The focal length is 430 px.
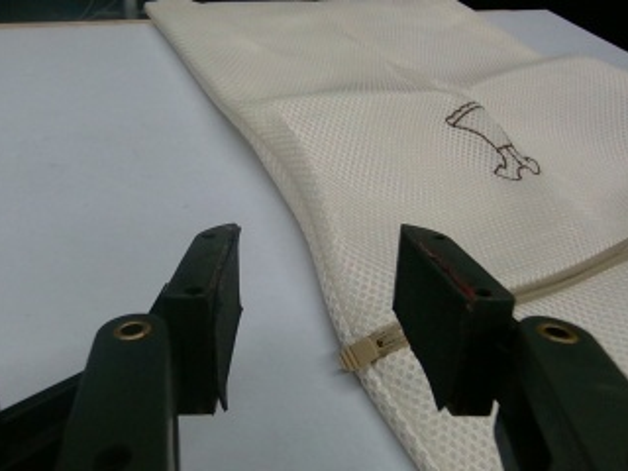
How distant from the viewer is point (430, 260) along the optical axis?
89 mm

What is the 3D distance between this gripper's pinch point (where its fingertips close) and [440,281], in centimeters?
3.8

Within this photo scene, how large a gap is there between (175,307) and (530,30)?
2.077ft

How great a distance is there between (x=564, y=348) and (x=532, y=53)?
50.1 centimetres

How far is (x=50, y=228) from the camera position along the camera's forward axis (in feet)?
0.662

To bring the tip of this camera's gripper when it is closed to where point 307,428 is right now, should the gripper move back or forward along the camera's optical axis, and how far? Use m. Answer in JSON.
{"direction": "forward", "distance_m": 0.053}

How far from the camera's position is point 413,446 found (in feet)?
0.549

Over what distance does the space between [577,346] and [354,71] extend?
34.6 cm

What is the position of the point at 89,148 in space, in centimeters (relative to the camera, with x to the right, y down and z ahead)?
(-13.6, -5.3, 24.6)

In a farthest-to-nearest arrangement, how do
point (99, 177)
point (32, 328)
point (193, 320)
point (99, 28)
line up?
point (99, 28)
point (99, 177)
point (32, 328)
point (193, 320)

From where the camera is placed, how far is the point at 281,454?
6.26 inches

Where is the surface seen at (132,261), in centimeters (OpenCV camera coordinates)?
(-8.8, 1.3, 20.0)

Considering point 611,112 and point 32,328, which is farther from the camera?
point 611,112

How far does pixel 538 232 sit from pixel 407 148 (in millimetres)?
97

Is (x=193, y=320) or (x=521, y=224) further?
(x=521, y=224)

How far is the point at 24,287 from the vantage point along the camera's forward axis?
0.588 feet

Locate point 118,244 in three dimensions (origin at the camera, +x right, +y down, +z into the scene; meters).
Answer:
(-0.098, 0.004, 0.205)

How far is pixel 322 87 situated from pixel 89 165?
19.1 centimetres

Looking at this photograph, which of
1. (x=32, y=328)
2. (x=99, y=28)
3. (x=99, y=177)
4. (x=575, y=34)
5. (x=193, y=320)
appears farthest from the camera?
(x=575, y=34)

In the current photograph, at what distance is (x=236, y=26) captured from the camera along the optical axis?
1.270 feet

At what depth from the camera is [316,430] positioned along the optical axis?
0.167 metres

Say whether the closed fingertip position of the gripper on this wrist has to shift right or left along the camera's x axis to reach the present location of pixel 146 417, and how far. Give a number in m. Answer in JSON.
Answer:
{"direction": "left", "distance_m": 0.020}

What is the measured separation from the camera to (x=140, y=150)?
0.832 feet

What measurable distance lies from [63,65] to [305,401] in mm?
292

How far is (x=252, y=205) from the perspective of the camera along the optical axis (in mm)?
243

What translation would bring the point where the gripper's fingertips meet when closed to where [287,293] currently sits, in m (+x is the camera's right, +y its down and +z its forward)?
(-0.013, 0.021, 0.094)
